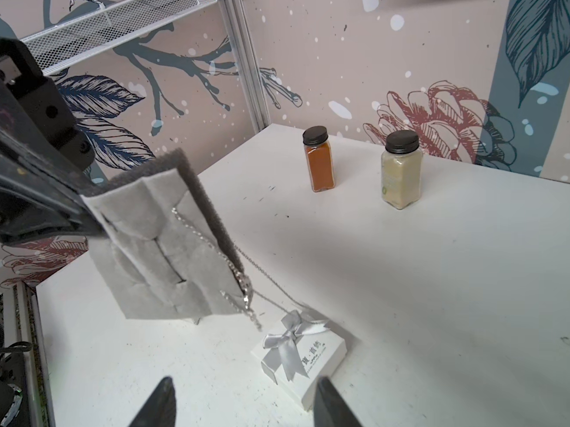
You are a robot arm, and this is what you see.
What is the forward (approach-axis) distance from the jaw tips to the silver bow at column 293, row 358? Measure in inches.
Still 6.2 inches.
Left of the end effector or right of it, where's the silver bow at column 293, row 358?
Right, as far as I can tell.
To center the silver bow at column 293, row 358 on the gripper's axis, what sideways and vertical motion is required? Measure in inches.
Move 2.0 inches to the right and 6.7 inches down.
